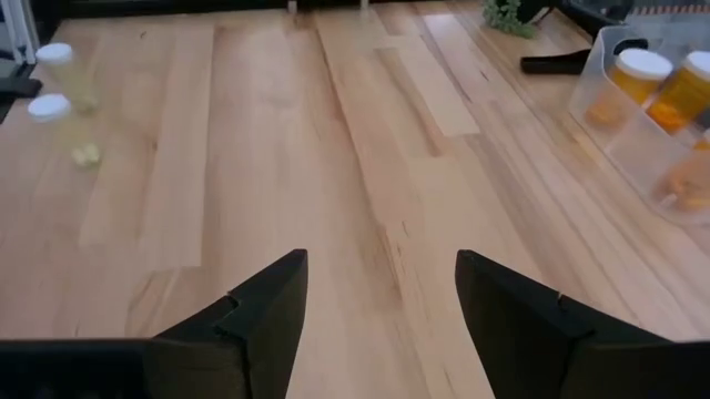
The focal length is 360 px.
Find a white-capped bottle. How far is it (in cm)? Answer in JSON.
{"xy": [50, 106], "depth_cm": 27.6}
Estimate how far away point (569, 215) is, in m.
0.308
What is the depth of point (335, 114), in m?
0.379
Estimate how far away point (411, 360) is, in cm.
22.9
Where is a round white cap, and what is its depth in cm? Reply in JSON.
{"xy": [56, 54], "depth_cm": 32.2}
